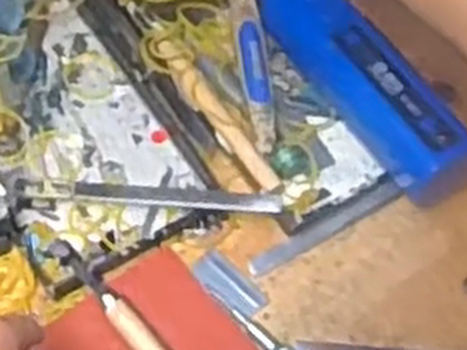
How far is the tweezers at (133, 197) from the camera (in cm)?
52.4
